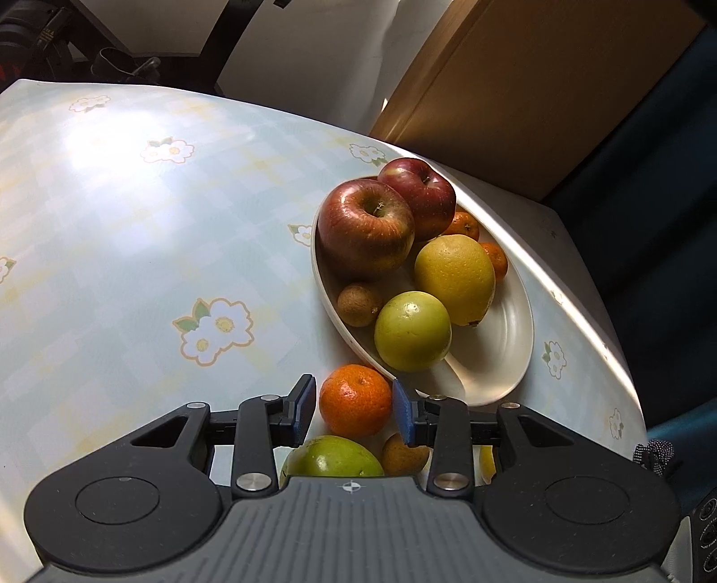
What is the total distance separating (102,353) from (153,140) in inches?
7.39

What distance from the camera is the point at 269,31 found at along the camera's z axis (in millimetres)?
646

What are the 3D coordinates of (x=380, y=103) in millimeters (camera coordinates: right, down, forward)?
(34, -308, 446)

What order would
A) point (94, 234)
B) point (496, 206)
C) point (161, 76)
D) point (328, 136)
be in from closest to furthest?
point (94, 234)
point (328, 136)
point (496, 206)
point (161, 76)

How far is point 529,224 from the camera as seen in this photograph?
43.1 cm

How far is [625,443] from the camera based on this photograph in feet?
0.967

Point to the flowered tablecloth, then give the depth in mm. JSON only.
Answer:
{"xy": [134, 232], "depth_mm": 175}

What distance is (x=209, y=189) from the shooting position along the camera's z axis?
21.8 cm

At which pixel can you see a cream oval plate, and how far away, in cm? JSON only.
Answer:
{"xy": [506, 359], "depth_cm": 24.3}

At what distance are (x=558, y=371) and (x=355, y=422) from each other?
0.800ft

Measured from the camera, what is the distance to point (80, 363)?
127 mm

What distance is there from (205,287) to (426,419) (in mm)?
147

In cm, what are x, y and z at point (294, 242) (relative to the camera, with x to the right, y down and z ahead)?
(-4.5, -4.2, 22.6)

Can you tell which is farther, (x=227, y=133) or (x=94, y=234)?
(x=227, y=133)

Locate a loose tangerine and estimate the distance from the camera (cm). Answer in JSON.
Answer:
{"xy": [356, 400], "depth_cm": 15.6}

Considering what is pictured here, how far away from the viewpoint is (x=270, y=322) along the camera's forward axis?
19.0 cm

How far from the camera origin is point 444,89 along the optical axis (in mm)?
335

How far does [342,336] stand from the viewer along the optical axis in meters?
0.188

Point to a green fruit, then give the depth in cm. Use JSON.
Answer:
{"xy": [331, 457], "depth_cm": 12.8}

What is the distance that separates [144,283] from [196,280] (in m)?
0.033

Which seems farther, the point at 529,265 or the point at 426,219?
the point at 529,265
